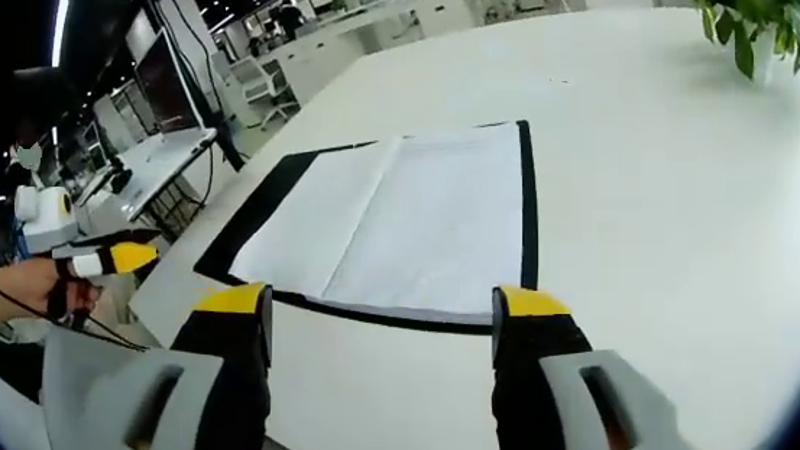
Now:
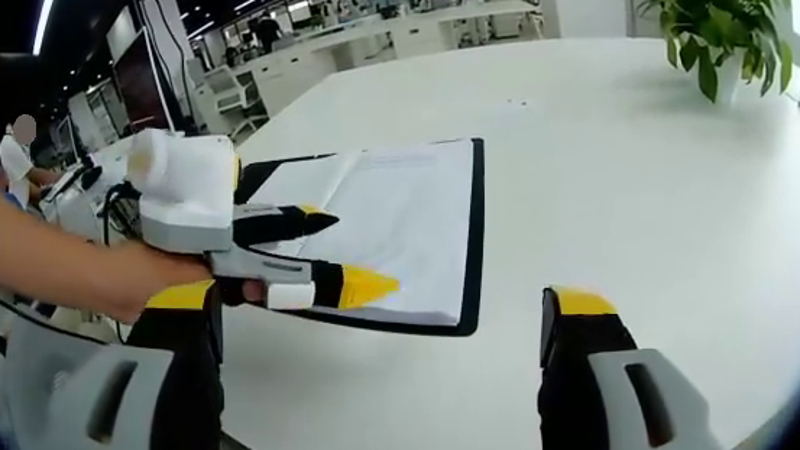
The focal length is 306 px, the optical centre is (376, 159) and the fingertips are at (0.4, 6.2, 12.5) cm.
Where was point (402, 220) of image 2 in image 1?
[454, 212]
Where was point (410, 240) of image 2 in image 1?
[463, 233]
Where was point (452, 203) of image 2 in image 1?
[502, 191]
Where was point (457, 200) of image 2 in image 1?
[507, 187]
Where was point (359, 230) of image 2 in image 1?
[410, 224]
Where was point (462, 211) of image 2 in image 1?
[513, 200]
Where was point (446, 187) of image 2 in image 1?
[494, 174]
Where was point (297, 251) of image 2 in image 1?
[344, 247]
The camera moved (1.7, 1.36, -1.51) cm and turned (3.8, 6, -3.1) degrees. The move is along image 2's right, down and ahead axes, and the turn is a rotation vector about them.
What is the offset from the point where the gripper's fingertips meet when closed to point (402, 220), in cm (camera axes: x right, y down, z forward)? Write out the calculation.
In image 1: (454, 212)
Lens distortion: too large to triangulate
Depth by eye ≈ 33.5 cm
Right of the camera ≈ 2.9 cm
Down from the camera ≈ 6.9 cm
From the fingertips = (right, down, depth) - fingertips = (2.9, 6.9, 33.5) - (0.4, 6.2, 12.5) = (2.5, 0.7, 21.0) cm
Between the fingers? no
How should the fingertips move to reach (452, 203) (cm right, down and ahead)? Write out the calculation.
In image 1: (502, 191)
Lens distortion: too large to triangulate
Depth by eye ≈ 34.0 cm
Right of the camera ≈ 8.6 cm
Down from the camera ≈ 5.1 cm
From the fingertips = (right, down, depth) - fingertips = (8.6, 5.1, 34.0) - (0.4, 6.2, 12.5) = (8.2, -1.1, 21.5) cm
Between the fingers? no
